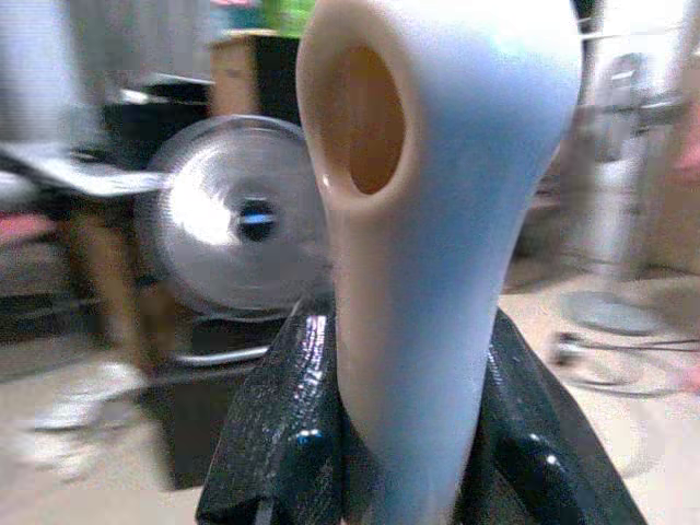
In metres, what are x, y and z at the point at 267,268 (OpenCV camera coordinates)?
(-0.180, 0.014, 0.933)

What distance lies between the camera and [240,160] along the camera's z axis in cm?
92.4

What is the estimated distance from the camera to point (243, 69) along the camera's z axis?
1.018m

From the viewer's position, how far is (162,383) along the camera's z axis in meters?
0.877

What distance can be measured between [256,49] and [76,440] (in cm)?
99.4

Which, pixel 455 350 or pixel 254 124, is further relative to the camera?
pixel 254 124

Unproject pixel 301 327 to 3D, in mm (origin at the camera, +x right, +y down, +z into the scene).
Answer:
(-8, 10, 70)

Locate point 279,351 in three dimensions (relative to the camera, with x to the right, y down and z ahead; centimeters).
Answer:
(-1.1, 1.4, 6.8)

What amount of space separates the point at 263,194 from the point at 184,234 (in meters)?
0.177

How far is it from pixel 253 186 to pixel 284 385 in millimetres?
904

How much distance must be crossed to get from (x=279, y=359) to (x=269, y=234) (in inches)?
34.67

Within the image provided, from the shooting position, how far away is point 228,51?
1.051 m

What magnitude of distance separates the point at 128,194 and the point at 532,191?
980mm

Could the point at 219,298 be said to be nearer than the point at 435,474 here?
No

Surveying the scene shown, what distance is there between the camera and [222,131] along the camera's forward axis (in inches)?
36.30

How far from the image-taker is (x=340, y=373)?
0.199 ft

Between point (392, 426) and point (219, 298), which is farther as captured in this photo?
point (219, 298)

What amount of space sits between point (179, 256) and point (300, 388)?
89.0cm

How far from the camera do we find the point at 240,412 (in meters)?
0.061

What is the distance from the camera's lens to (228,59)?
3.472 ft

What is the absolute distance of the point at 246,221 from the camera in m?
0.901
